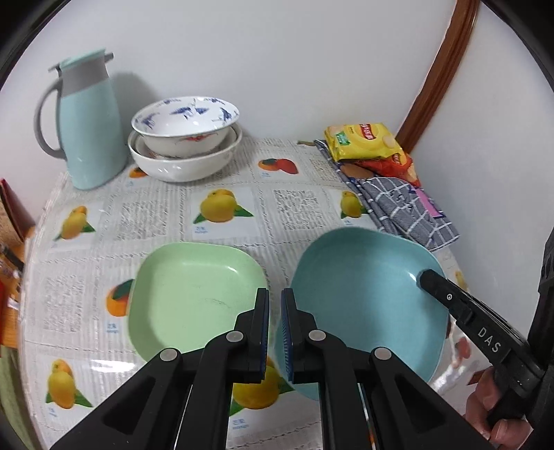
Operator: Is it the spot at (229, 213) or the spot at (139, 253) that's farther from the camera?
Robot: the spot at (229, 213)
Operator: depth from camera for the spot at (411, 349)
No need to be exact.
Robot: ~14cm
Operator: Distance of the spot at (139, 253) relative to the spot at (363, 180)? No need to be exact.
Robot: ~41cm
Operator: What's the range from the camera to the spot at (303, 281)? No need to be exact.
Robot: ~16cm
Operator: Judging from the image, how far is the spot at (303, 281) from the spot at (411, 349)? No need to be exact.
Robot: ~12cm
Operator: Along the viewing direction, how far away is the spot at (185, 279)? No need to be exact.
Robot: ~23cm
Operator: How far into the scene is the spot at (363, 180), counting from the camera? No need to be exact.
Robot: ~39cm
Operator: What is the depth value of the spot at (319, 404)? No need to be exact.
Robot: ~18cm
